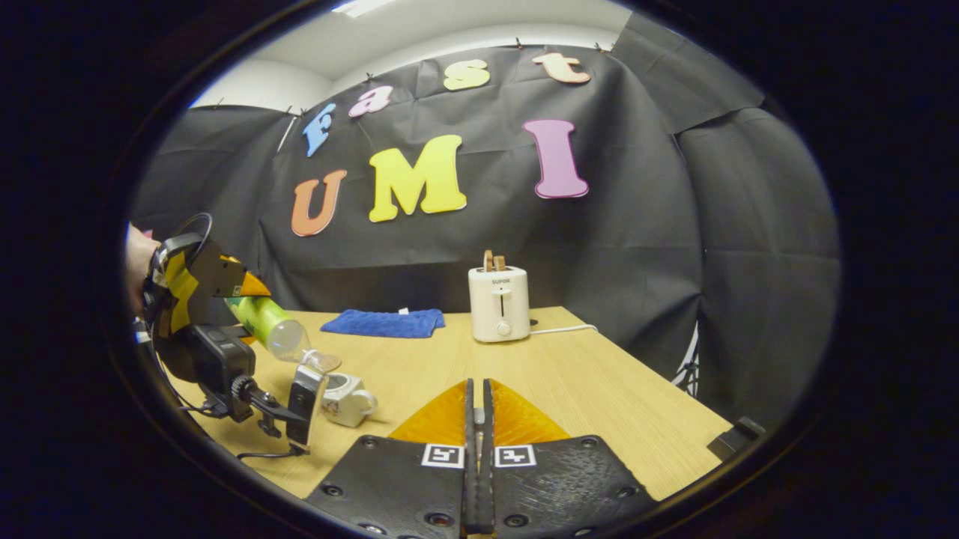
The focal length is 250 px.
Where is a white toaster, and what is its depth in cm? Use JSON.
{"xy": [499, 302], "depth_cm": 51.0}
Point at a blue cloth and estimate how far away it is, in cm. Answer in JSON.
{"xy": [383, 323], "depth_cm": 67.3}
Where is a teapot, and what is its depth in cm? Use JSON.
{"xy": [346, 398], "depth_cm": 21.5}
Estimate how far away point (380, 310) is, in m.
0.878
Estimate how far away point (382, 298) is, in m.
0.862
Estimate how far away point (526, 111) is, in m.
0.632
